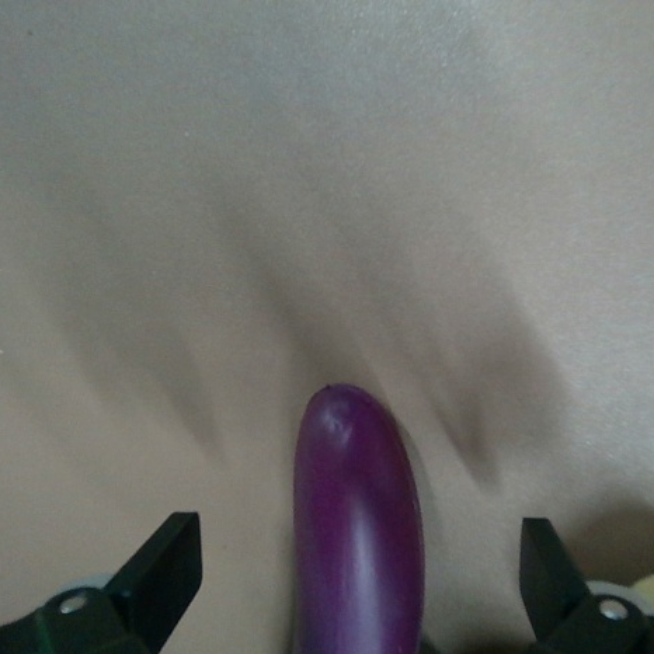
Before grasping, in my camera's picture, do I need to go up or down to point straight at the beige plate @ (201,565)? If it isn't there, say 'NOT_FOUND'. NOT_FOUND
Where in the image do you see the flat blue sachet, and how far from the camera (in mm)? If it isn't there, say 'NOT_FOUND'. NOT_FOUND
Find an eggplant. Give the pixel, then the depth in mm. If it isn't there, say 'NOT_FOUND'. (359,534), 144 mm
